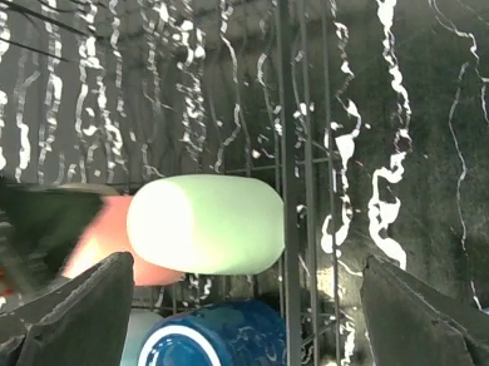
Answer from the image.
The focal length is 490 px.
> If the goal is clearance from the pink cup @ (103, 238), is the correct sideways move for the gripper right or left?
Right
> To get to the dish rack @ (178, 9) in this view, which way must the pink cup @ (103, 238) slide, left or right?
Right
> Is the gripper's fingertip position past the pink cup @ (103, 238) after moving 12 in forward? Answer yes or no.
Yes
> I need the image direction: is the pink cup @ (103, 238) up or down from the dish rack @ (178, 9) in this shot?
Down
